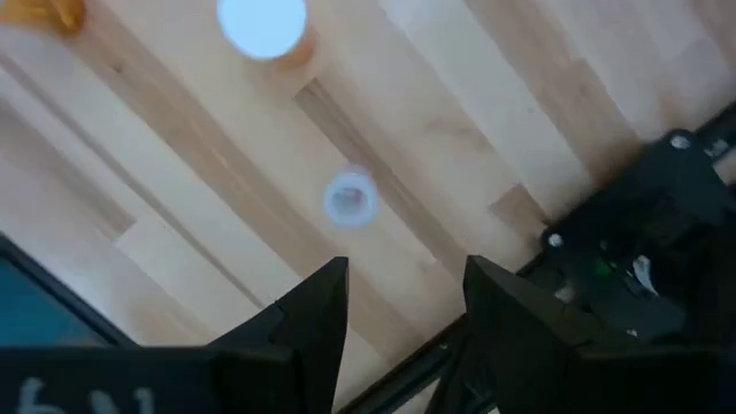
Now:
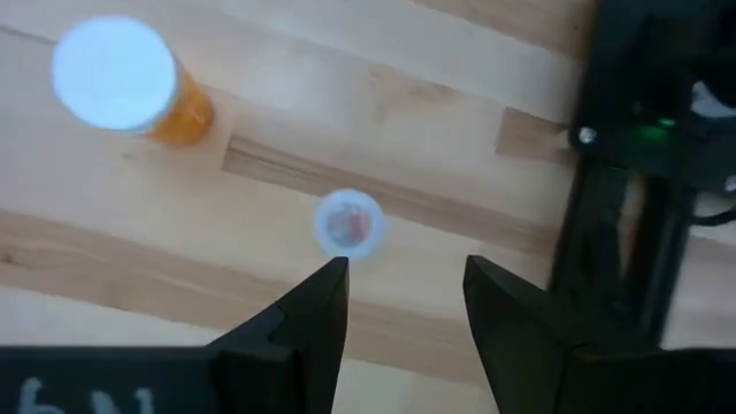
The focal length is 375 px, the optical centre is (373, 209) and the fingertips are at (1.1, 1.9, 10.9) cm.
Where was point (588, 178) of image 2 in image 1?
[536, 268]
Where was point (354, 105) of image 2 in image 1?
[413, 110]
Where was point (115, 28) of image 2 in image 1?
out of view
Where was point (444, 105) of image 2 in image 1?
[478, 152]
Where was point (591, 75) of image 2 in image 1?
[591, 201]
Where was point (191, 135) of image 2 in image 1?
[287, 65]
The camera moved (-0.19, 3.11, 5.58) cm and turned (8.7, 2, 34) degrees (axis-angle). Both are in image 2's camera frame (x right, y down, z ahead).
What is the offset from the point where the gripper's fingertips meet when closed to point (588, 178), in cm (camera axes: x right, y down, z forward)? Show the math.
Match in image 1: (536, 268)
Lens distortion: small
Corrected for the turn = (536, 268) rotated by (-8.7, -2, -34) degrees = (545, 224)
Parallax in y = 224 - 178 = 46 px
Pixels from centre = 224 - 209 = 15 px
Depth = (focal length × move down - pixels from centre × move ahead) / parallax = (375 × 3.11 - 15 × 5.58) / 46 = (1166.25 - 83.7) / 46 = 1082.55 / 46 = 23.5 cm
Right of the camera = (x - centre x) × depth / focal length = (588 - 373) × 23.5 / 375 = 13.5 cm
Down from the camera = (y - centre y) × depth / focal length = (178 - 209) × 23.5 / 375 = -1.9 cm
Offset = (right, down, depth) - fingertips = (13.5, -1.9, 23.5) - (1.1, 1.9, 10.9) = (12.4, -3.8, 12.6) cm
Would closing now pinch that exact spot? no
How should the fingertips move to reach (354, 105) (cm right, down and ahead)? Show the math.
Match in image 1: (413, 110)
Lens distortion: small
Corrected for the turn = (413, 110) rotated by (-8.7, -2, -34) degrees = (355, 164)
Parallax in y = 164 - 105 = 59 px
Pixels from centre = 164 - 209 = -45 px
Depth = (focal length × move down - pixels from centre × move ahead) / parallax = (375 × 3.11 - (-45) × 5.58) / 59 = (1166.25 - (-251.1)) / 59 = 1417.35 / 59 = 24.0 cm
Right of the camera = (x - centre x) × depth / focal length = (354 - 373) × 24.0 / 375 = -1.2 cm
Down from the camera = (y - centre y) × depth / focal length = (105 - 209) × 24.0 / 375 = -6.7 cm
Offset = (right, down, depth) - fingertips = (-1.2, -6.7, 24.0) - (1.1, 1.9, 10.9) = (-2.3, -8.6, 13.1) cm
Would closing now pinch that exact spot? no
